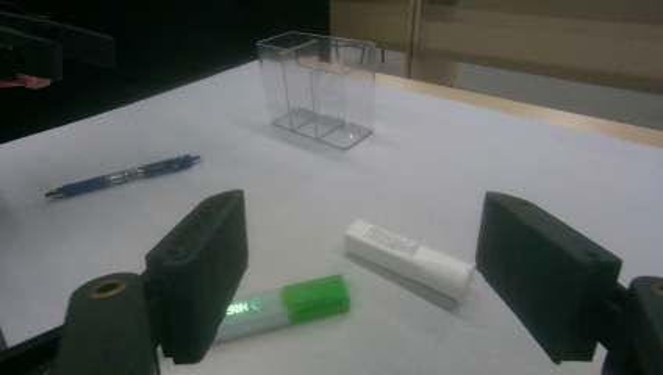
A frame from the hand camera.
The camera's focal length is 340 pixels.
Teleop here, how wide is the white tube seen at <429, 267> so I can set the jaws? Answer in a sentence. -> A grasp on the white tube seen at <429, 267> requires a jaw opening of about 2.3 cm.
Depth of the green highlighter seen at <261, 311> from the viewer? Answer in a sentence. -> The camera's distance to the green highlighter seen at <261, 311> comes out to 20.5 cm.
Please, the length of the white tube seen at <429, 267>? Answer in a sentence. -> Measured end to end, the white tube seen at <429, 267> is approximately 8.6 cm.
